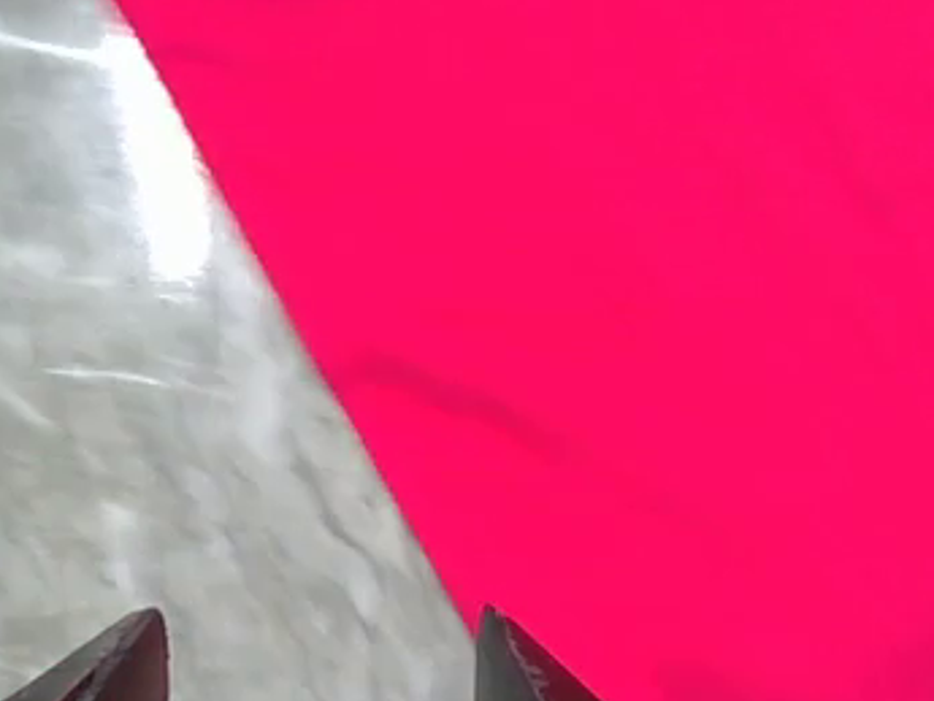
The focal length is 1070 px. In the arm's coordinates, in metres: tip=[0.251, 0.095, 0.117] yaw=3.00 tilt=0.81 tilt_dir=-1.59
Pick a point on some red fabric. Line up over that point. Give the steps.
Red fabric: pixel (721, 228)
Going straight down, the gripper lands at: (395, 554)
Error right in the image ~ 0.074 m
Error up in the image ~ 0.075 m
Image right, in the arm's axes = (cos(yaw), sin(yaw)) = (cos(3.00), sin(3.00)) = (-0.990, 0.141)
Image up, in the arm's axes = (-sin(yaw), cos(yaw)) = (-0.141, -0.990)
Move = error right * image right + error up * image up = 0.074 * (-0.990, 0.141) + 0.075 * (-0.141, -0.990) = (-0.084, -0.064) m
Target = tip + move = (0.251, 0.095) + (-0.084, -0.064) = (0.167, 0.031) m
Distance to move = sqrt((-0.084)**2 + (-0.064)**2) = 0.106 m
Lined up already (within 0.02 m)? 0.106 >= 0.02, so no
